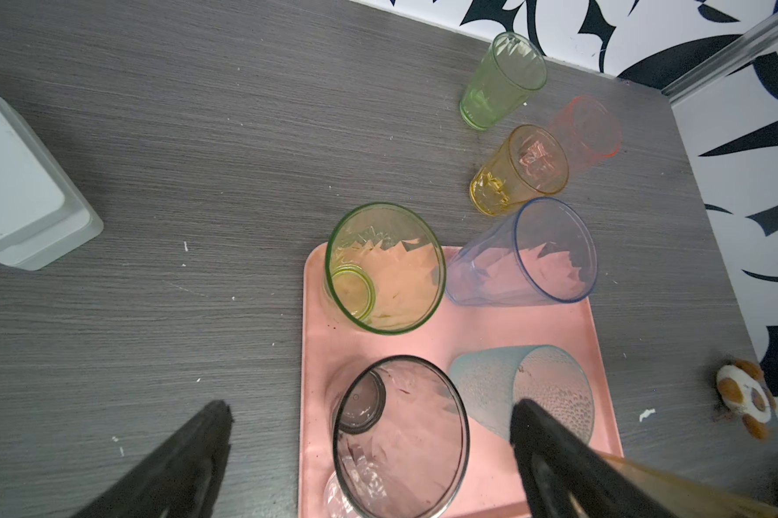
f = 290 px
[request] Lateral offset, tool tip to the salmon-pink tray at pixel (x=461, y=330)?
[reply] 4.5 inches to the right
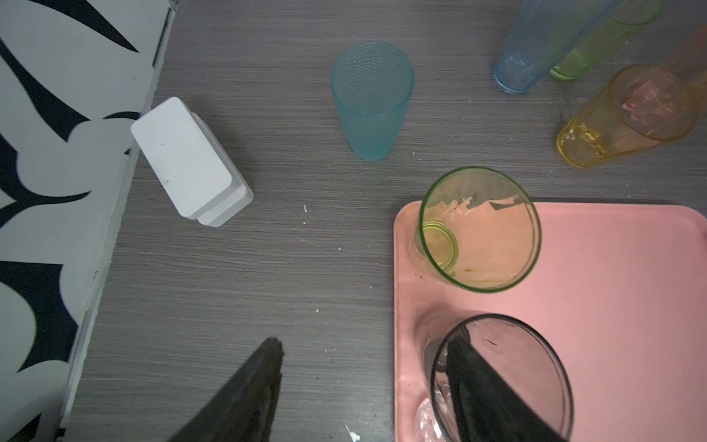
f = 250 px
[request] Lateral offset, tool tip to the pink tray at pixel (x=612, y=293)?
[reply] 11.7 inches to the right
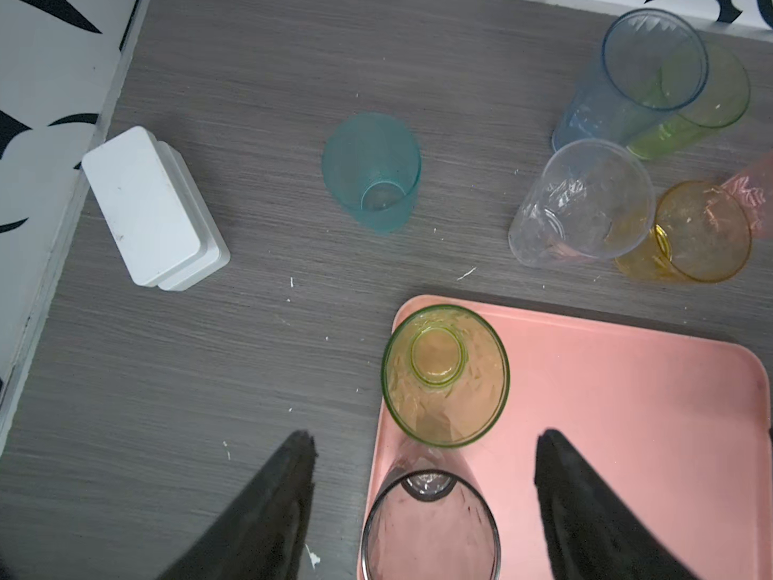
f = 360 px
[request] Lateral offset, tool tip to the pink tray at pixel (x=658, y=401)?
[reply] 9.6 inches to the right
